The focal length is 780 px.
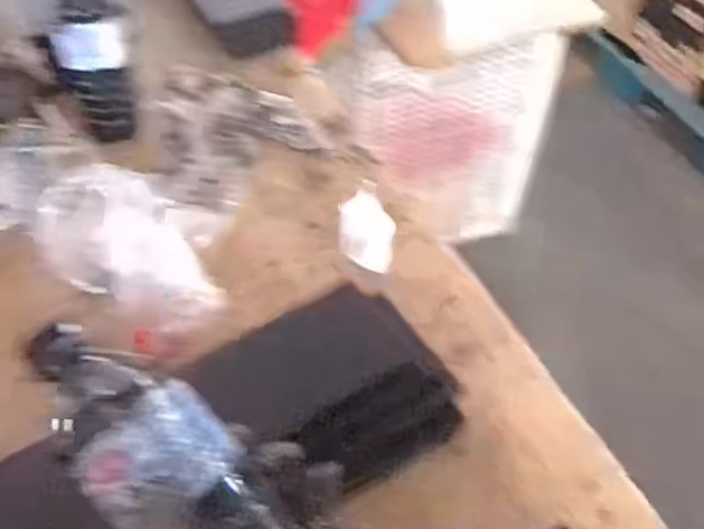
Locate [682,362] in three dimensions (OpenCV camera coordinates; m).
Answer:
(0.776, 0.230, 1.824)

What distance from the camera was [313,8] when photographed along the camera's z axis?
115.0 centimetres

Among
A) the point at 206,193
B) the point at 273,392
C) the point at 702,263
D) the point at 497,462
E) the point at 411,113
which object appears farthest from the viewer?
the point at 702,263

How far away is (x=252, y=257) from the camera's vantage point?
0.742 m

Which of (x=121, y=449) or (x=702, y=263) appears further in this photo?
(x=702, y=263)

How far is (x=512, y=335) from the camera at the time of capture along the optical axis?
693mm

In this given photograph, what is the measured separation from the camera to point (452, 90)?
1400mm

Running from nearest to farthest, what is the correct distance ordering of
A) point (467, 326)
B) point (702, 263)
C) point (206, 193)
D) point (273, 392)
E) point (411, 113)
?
point (273, 392) < point (467, 326) < point (206, 193) < point (411, 113) < point (702, 263)

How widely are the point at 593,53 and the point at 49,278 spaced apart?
143.8cm

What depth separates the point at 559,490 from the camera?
0.593m

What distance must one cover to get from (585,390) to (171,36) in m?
1.407

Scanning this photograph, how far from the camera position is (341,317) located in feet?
1.928

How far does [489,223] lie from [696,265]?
0.531 meters

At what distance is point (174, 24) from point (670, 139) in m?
1.255

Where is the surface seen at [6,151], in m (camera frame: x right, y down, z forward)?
(-0.321, -0.105, 0.727)

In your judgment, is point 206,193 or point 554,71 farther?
point 554,71

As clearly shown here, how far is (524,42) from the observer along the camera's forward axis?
54.15 inches

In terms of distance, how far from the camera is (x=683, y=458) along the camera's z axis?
1.796 m

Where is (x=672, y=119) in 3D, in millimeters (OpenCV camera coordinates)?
(723, -327, 1751)

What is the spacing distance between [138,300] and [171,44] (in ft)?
1.221

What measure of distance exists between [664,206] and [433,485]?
1406mm

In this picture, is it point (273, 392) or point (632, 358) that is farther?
point (632, 358)

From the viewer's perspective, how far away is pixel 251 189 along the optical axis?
78.3cm
